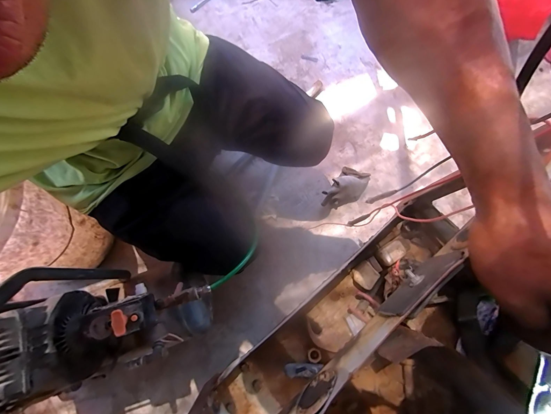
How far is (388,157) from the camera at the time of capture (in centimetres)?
81.6

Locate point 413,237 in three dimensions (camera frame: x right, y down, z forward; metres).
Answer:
(0.332, 0.074, 0.631)

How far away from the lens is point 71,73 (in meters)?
0.198

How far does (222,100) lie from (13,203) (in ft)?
1.331

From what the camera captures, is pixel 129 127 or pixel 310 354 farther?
pixel 310 354

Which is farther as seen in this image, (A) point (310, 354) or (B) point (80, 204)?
(A) point (310, 354)

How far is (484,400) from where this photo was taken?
0.202 m

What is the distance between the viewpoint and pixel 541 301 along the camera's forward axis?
0.170 meters

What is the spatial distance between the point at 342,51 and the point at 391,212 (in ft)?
1.972

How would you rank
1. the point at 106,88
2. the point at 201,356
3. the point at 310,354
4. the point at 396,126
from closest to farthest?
1. the point at 106,88
2. the point at 310,354
3. the point at 201,356
4. the point at 396,126

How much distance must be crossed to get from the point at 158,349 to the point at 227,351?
222 mm

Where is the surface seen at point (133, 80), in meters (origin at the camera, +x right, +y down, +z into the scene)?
(-0.146, -0.129, 0.263)

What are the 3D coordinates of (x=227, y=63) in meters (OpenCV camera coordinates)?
(-0.090, -0.267, 0.481)

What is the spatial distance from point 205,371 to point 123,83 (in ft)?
2.263

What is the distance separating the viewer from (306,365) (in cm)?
55.6

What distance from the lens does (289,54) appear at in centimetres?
92.5

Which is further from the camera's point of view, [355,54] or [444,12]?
[355,54]

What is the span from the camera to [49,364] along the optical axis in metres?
0.323

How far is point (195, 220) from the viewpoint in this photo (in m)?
0.512

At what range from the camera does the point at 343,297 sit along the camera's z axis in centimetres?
61.8

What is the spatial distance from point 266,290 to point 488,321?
1.688ft

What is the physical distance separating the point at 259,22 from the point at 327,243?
88.0 cm

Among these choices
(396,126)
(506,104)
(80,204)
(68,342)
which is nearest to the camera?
(506,104)
